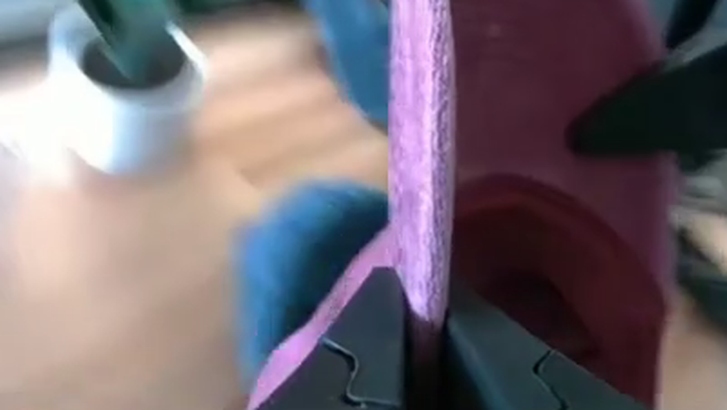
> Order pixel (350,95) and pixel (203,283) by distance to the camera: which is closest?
Pixel (203,283).
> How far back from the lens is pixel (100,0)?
0.355 m.
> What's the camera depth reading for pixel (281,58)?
0.583 m.
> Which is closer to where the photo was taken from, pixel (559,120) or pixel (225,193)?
Pixel (559,120).
